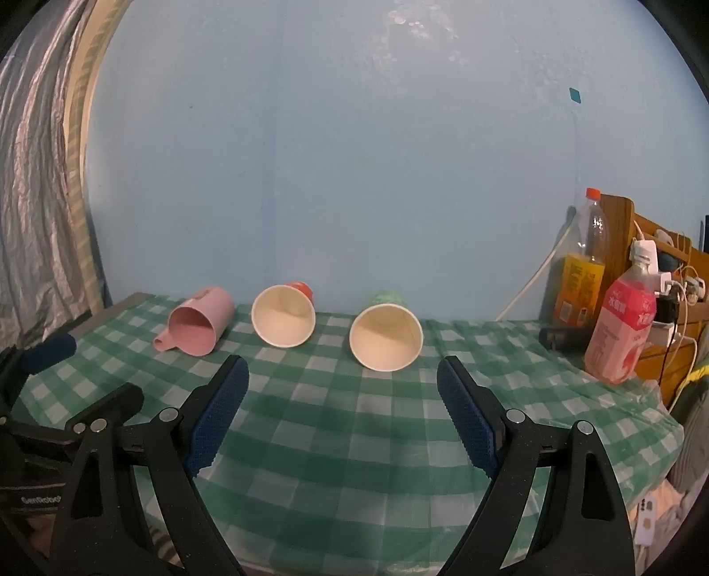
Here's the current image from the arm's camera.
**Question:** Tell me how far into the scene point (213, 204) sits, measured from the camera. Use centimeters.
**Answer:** About 43.6cm.

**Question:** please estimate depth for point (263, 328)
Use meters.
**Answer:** I'd say 0.374m.

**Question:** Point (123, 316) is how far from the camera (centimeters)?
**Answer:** The camera is 39.9cm from point (123, 316).

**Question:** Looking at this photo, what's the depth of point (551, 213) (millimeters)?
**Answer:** Looks like 378mm.

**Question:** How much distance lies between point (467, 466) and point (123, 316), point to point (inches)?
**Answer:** The distance is about 23.0in.

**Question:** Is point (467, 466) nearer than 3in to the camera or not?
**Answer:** no

